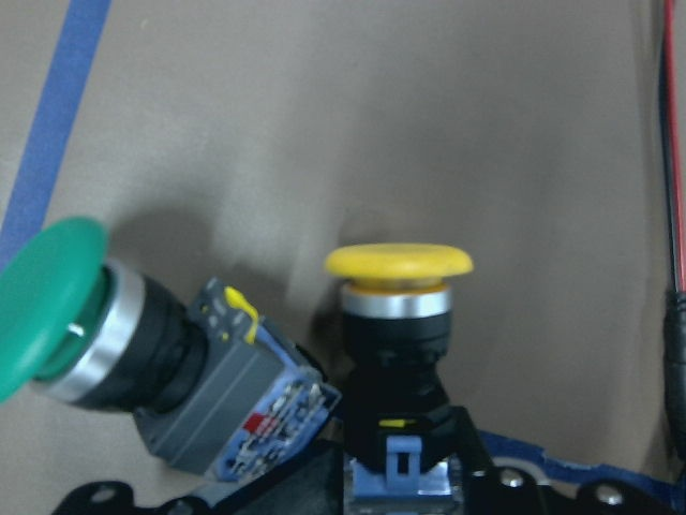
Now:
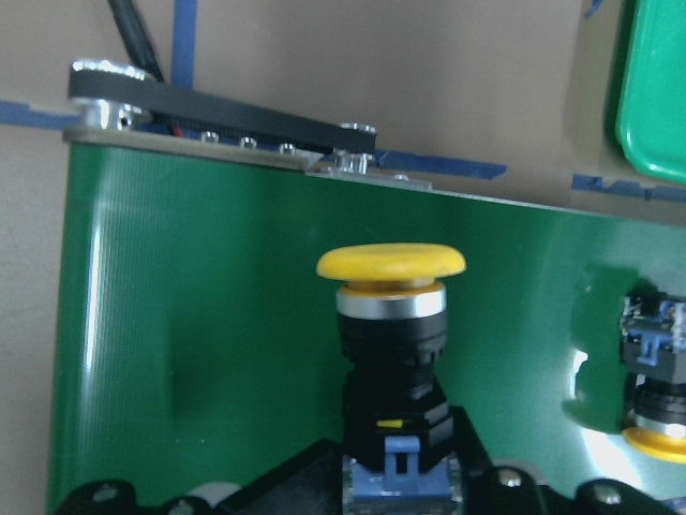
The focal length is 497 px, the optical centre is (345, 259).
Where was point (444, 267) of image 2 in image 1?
moved
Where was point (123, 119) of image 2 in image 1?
out of view
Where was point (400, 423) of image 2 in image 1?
moved
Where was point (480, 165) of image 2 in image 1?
out of view
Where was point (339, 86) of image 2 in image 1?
out of view
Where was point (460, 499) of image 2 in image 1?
on the gripper
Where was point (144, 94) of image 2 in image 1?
out of view
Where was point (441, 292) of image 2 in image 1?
moved
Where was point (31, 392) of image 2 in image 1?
out of view
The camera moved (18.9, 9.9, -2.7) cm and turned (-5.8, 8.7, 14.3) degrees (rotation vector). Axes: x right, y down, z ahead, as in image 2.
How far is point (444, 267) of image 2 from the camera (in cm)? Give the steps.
Same point in image 1: it moved, so can't triangulate
Estimated depth ≈ 12.5 cm
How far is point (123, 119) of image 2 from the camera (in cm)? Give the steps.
Same point in image 1: out of view, so can't triangulate
Estimated depth ≈ 16.5 cm
